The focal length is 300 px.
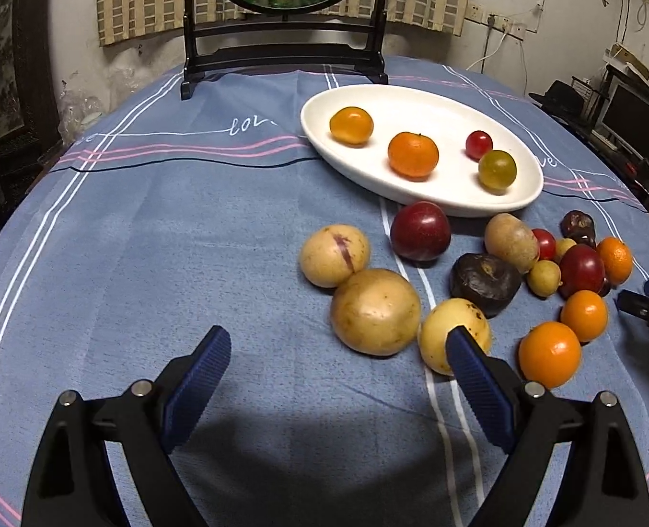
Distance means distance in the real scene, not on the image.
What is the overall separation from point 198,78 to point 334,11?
730mm

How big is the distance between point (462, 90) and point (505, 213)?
0.413 metres

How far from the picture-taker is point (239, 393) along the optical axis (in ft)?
0.416

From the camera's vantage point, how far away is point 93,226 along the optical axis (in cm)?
18.6

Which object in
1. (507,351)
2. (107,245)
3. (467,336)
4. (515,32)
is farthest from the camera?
(515,32)

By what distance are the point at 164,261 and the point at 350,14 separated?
1.062 meters

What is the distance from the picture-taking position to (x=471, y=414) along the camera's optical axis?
122 millimetres

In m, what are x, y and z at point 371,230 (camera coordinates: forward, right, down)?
(0.206, 0.033, -0.023)

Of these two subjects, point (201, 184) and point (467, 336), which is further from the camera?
point (201, 184)

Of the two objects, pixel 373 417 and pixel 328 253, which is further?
pixel 328 253

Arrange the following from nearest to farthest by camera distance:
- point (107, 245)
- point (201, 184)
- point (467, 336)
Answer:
1. point (467, 336)
2. point (107, 245)
3. point (201, 184)

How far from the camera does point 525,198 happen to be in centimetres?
20.0

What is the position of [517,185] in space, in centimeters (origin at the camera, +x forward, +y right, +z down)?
(23.9, 19.1, -7.5)

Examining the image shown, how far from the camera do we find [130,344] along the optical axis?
0.442 feet

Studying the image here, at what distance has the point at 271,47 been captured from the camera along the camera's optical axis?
16.33 inches

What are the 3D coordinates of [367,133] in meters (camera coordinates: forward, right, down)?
(0.256, 0.040, -0.122)

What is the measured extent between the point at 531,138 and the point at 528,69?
1.127 m

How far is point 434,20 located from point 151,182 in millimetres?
1104

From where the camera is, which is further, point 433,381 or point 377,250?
point 377,250

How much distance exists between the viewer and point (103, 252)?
172 mm

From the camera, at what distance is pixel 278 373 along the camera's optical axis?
13.5 cm

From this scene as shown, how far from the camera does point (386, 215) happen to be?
0.214 m

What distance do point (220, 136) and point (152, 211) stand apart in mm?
125
